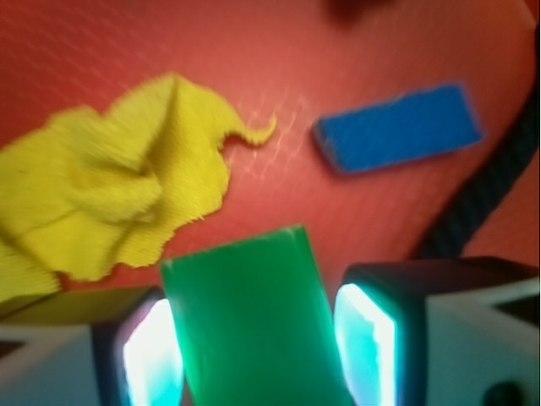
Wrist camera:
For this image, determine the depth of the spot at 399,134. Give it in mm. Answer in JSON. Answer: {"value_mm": 113}
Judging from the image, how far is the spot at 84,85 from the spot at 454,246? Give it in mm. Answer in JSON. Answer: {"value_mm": 191}
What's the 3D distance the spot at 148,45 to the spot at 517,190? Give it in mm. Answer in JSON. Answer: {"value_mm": 207}
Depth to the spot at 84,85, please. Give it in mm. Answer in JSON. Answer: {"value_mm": 129}
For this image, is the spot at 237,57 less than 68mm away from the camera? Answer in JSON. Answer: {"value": false}
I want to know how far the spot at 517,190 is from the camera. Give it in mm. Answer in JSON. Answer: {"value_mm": 139}
